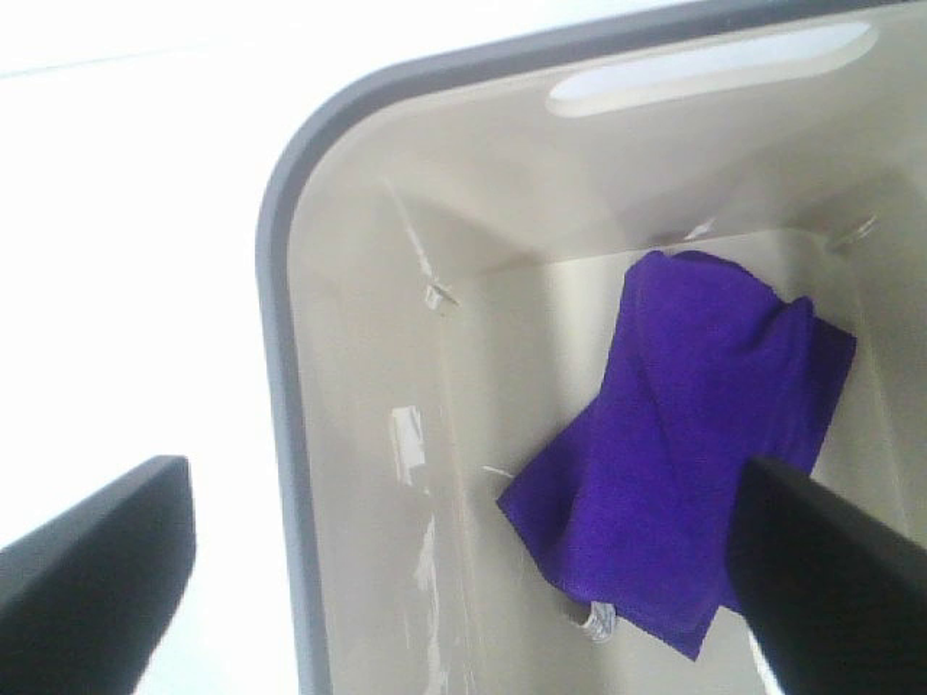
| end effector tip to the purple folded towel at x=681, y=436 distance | 230 mm |
